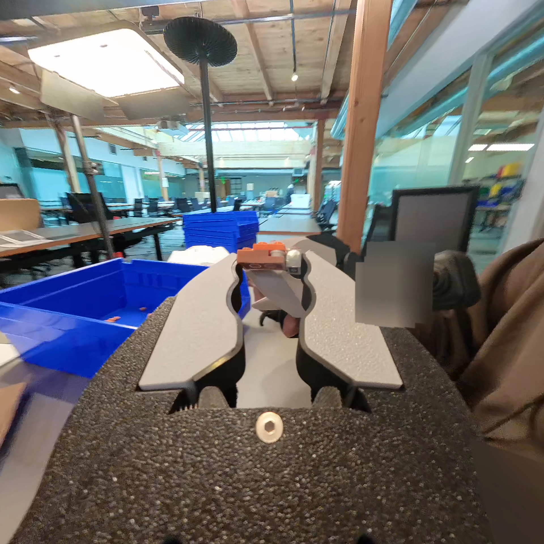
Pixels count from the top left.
[request] Depth ordering question: the point at (383, 101) in front of the point at (425, 110) relative to the camera? True or false?
[reply] False
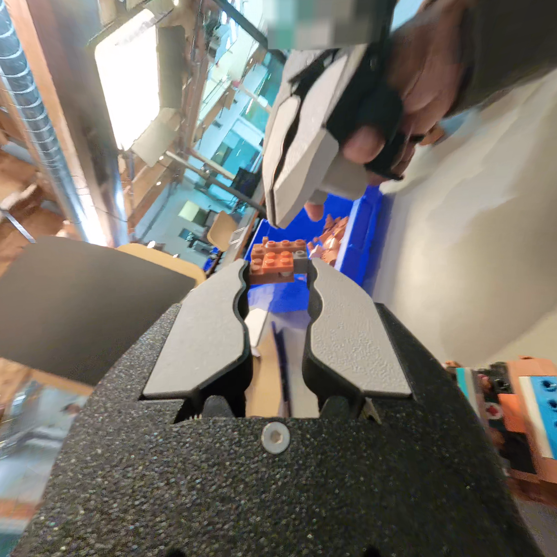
[request] Depth ordering question: the blue bin at (366, 238) in front of the point at (268, 274) relative to the camera? True or false?
[reply] False
